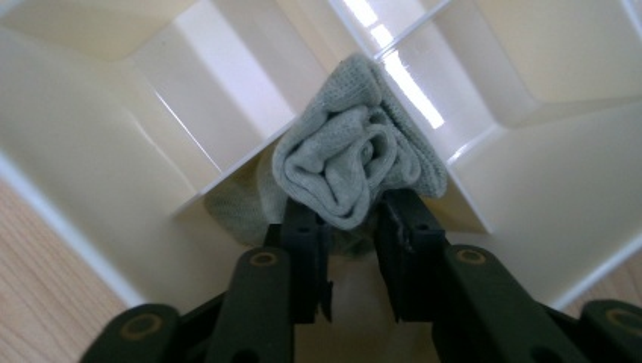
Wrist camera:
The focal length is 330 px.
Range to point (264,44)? 0.124 m
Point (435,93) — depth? 0.133 m
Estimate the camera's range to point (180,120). 0.125 m
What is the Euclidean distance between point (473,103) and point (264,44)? 0.087 m
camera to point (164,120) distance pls 0.126 m
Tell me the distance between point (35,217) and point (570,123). 0.203 m
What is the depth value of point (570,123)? 0.116 m
